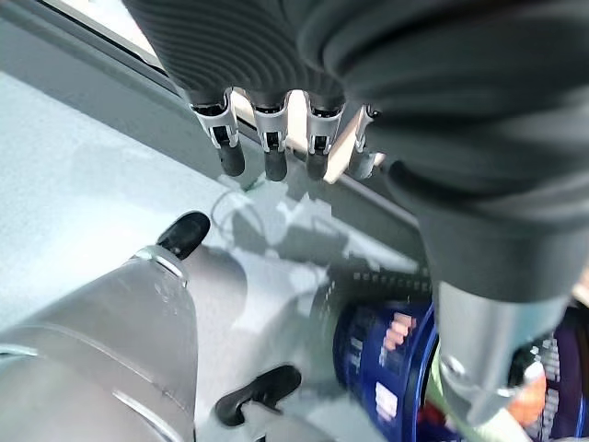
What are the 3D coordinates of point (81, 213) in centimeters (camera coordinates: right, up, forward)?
(-44.4, 5.3, 58.2)

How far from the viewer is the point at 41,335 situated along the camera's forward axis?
154 mm

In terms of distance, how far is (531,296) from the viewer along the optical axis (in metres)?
0.066

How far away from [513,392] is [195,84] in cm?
13.5

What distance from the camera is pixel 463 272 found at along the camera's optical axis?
7.3cm

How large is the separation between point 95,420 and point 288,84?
0.165m

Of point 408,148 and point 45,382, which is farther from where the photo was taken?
point 45,382

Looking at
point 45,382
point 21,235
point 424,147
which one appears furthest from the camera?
point 21,235

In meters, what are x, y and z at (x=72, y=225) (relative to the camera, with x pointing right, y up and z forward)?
(-0.460, 0.029, 0.578)

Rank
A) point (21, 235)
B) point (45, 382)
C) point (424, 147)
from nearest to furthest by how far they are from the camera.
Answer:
point (424, 147) < point (45, 382) < point (21, 235)

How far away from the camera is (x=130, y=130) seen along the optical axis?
60.6 cm

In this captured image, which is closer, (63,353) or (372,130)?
(372,130)

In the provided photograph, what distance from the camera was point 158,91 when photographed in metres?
0.626

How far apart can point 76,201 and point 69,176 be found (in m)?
0.051

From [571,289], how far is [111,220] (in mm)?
699

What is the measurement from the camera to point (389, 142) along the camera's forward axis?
0.225ft

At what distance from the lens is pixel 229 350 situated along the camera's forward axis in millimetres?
659

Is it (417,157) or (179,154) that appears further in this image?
(179,154)

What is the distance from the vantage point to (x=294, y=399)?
711 mm

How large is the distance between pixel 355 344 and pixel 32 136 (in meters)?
0.754

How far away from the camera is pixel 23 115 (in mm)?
551

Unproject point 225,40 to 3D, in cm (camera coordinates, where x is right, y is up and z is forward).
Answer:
(-1.9, 5.0, 7.2)

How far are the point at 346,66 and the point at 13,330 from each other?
0.695 feet
